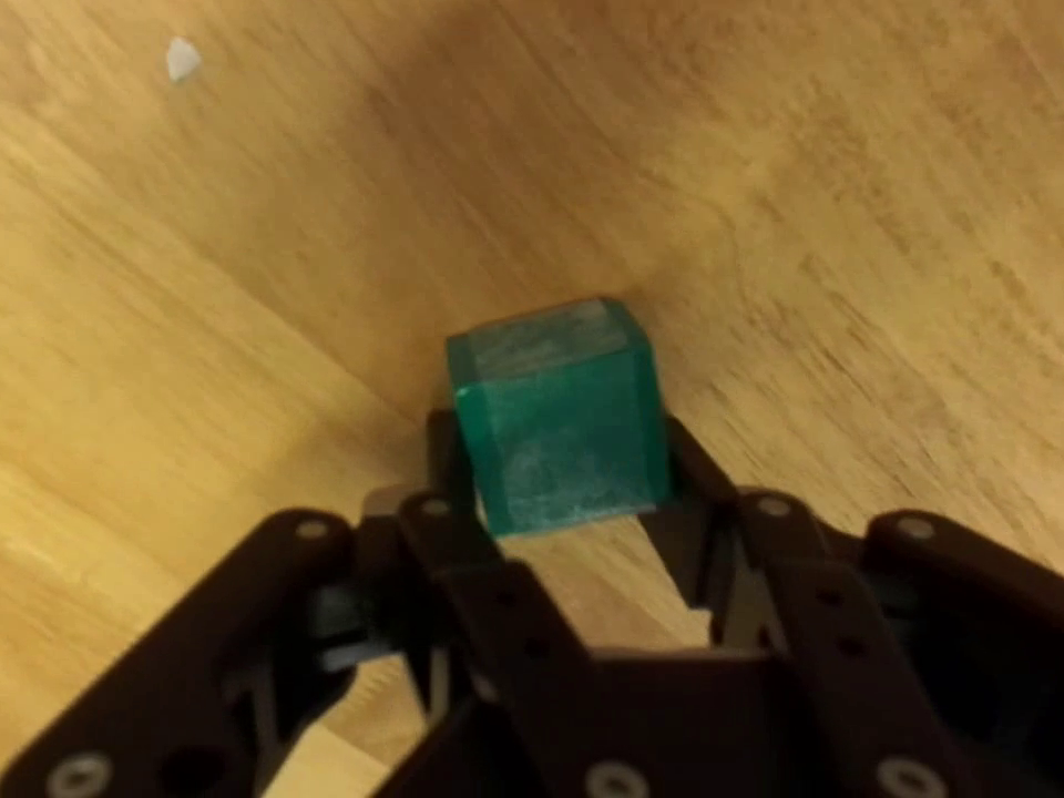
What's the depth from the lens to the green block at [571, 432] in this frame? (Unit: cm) 14.0
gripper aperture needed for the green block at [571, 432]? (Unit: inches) 1.4
